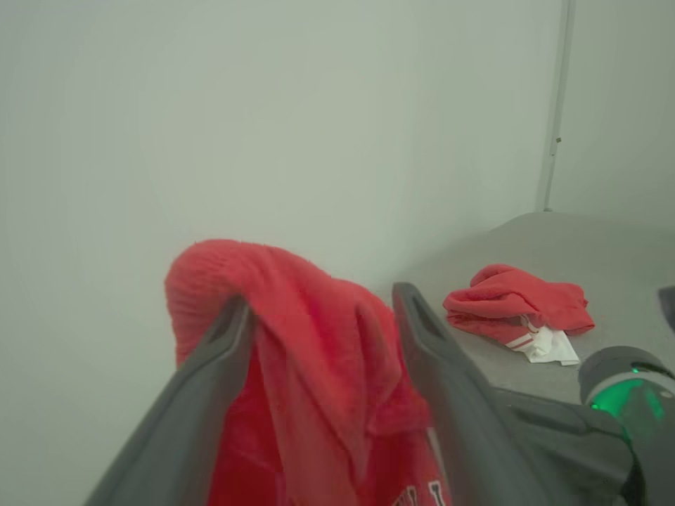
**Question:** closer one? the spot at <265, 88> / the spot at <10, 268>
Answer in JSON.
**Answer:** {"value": "spot at <10, 268>"}

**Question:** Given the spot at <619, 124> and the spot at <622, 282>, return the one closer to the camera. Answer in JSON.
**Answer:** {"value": "spot at <622, 282>"}

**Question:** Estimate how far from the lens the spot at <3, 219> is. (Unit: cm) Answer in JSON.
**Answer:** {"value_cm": 38.2}

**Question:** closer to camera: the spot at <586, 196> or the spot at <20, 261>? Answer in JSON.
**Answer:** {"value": "spot at <20, 261>"}

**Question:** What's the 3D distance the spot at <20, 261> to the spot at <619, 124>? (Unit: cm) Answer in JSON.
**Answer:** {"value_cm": 139.8}

